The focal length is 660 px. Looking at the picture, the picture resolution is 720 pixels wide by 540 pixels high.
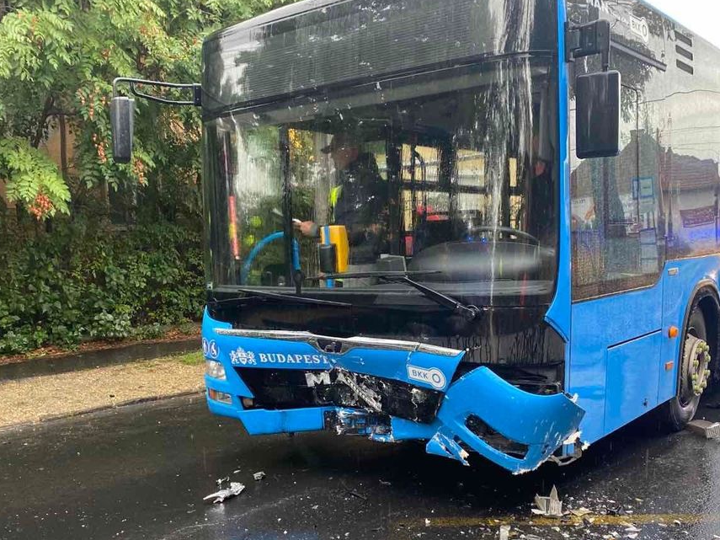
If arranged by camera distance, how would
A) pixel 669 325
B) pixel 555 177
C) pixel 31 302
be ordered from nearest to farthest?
pixel 555 177 → pixel 669 325 → pixel 31 302

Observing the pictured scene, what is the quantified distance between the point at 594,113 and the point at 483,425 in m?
1.79

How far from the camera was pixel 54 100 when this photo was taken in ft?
27.7

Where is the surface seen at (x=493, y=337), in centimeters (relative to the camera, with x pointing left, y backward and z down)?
(-71, -354, 36)

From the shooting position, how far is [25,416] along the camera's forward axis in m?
6.84

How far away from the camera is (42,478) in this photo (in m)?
5.14

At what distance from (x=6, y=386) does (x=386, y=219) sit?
243 inches

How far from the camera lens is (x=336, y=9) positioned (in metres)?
4.10

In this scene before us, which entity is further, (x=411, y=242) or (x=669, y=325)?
(x=669, y=325)

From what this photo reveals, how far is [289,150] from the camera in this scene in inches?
171

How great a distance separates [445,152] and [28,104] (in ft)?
19.8

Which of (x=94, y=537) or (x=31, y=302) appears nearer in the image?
(x=94, y=537)

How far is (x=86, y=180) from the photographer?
8277 mm

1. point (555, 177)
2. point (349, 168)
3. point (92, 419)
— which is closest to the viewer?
point (555, 177)

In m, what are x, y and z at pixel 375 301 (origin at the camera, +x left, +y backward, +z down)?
(-0.09, -3.89, 0.18)

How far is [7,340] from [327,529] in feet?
23.9

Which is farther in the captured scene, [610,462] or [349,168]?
[610,462]

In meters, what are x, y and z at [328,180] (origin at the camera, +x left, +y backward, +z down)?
(0.19, -4.19, -0.56)

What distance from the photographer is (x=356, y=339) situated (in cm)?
391

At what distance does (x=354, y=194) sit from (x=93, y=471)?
10.2 ft

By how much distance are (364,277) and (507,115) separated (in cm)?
123

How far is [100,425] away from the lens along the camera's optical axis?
260 inches

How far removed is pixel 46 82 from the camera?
730 cm
